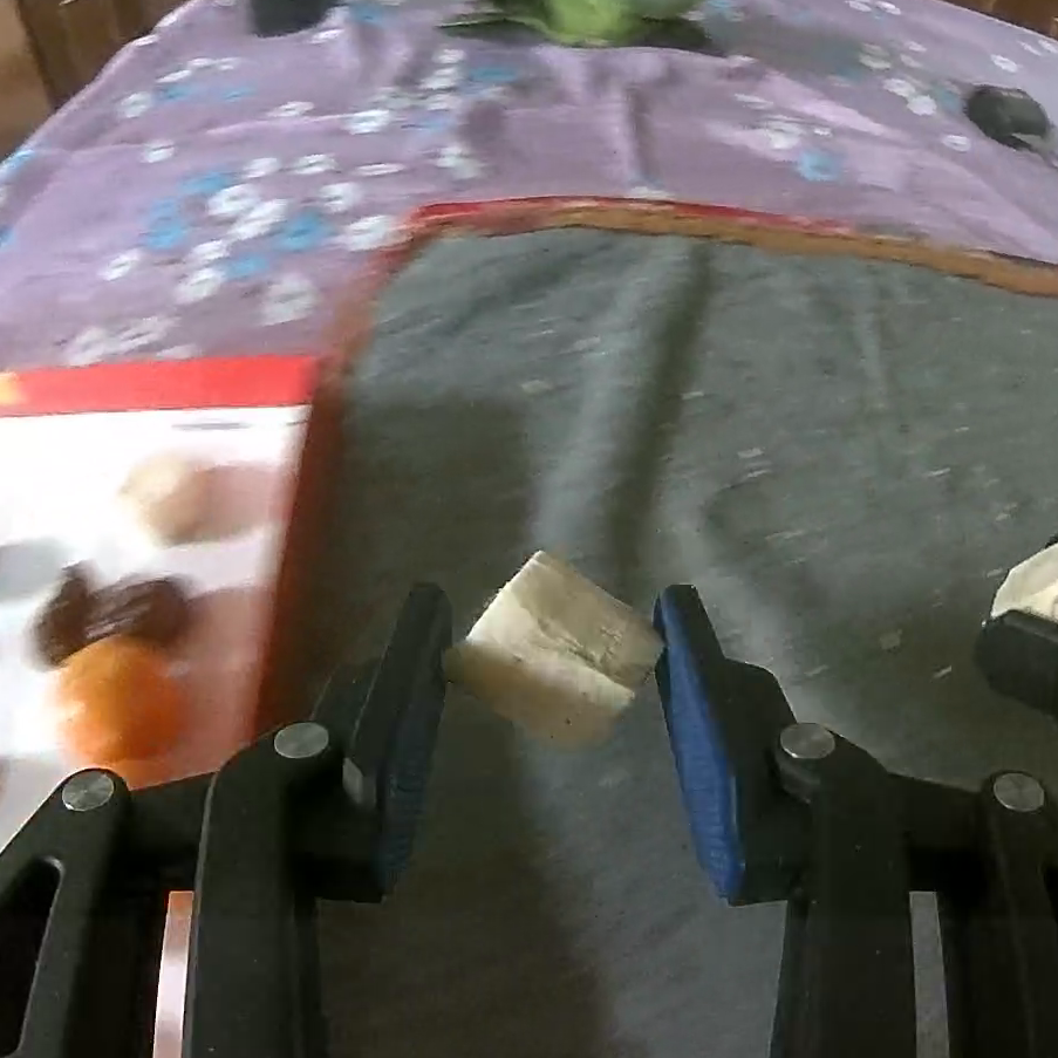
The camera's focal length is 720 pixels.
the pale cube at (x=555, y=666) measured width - 2.5 centimeters.
